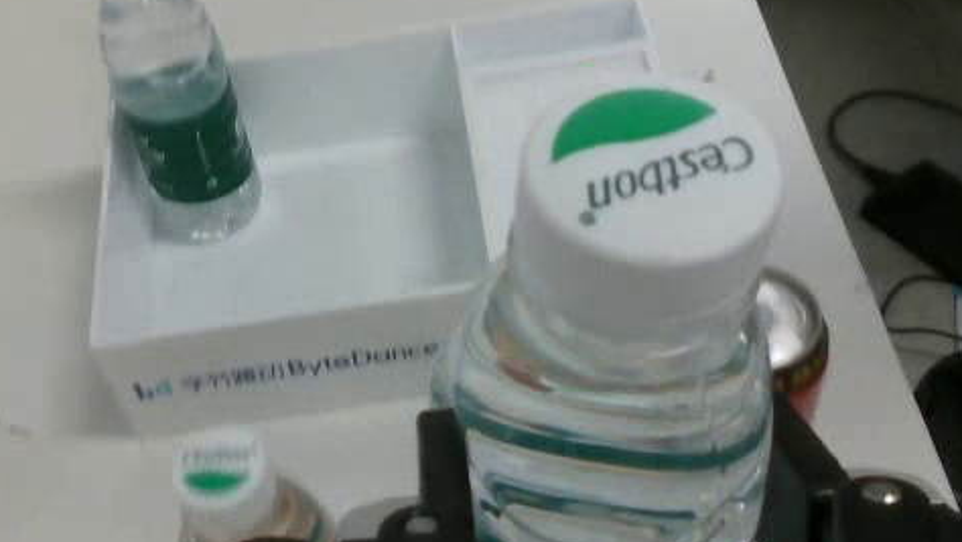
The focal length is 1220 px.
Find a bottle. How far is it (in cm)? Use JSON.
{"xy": [171, 88], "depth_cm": 61.3}
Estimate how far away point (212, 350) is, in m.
0.58
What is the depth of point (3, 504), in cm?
61.2
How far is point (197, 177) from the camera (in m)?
0.66
